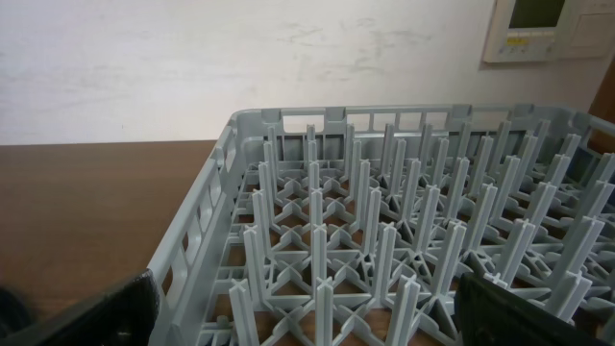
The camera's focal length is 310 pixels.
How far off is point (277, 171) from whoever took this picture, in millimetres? 473 mm
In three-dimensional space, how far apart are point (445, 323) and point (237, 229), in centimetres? 23 cm
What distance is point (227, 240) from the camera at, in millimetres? 346 mm
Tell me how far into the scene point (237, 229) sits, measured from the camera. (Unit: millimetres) 367 mm
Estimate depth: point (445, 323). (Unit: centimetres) 25 cm
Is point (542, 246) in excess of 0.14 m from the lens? yes
